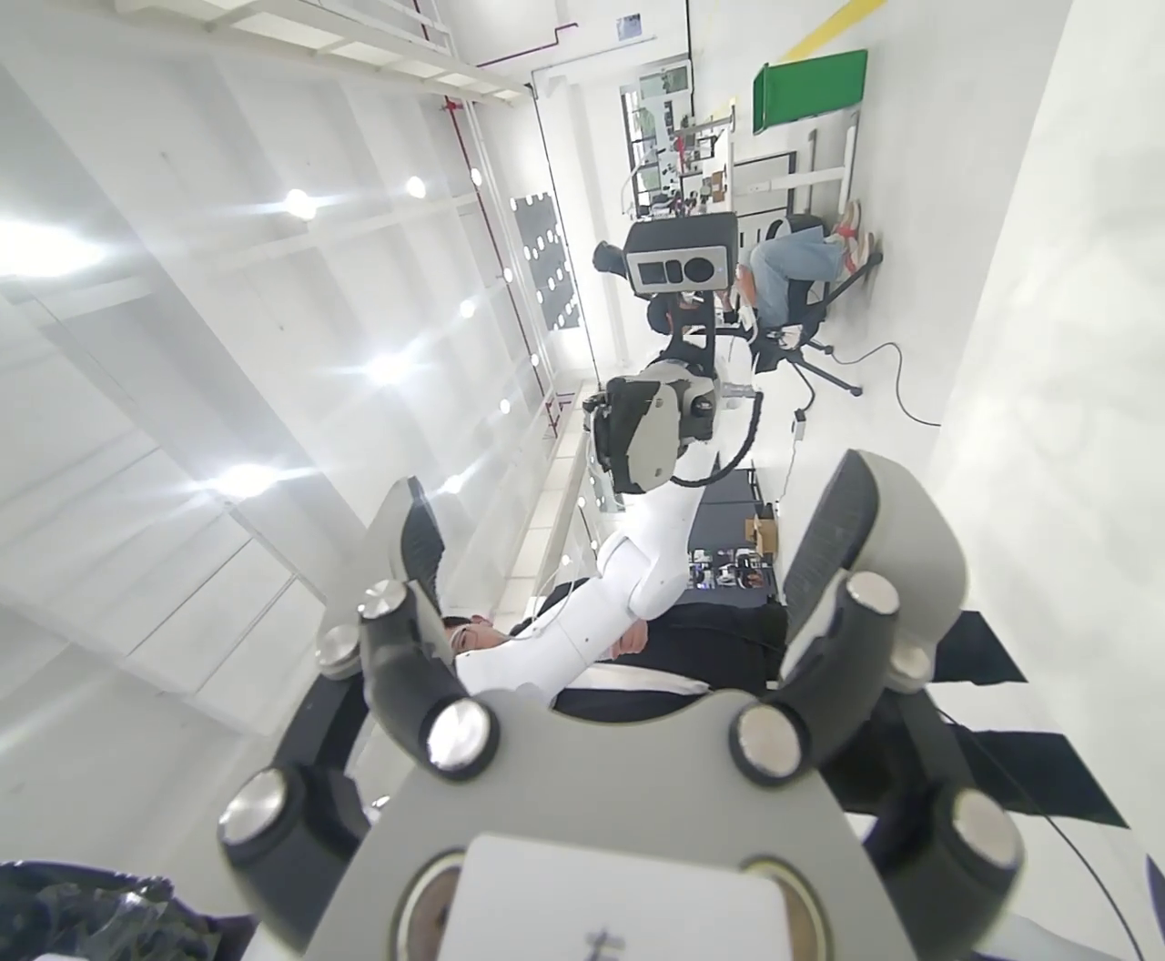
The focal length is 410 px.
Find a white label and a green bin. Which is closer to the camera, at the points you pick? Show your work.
White label: pixel (528, 899), depth ≈ 4.3 cm
Green bin: pixel (806, 88), depth ≈ 188.9 cm
Compare the depths: 4.3 < 188.9
Closer to the camera: white label
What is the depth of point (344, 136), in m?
3.787
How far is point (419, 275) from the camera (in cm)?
445.1
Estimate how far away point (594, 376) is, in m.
6.901
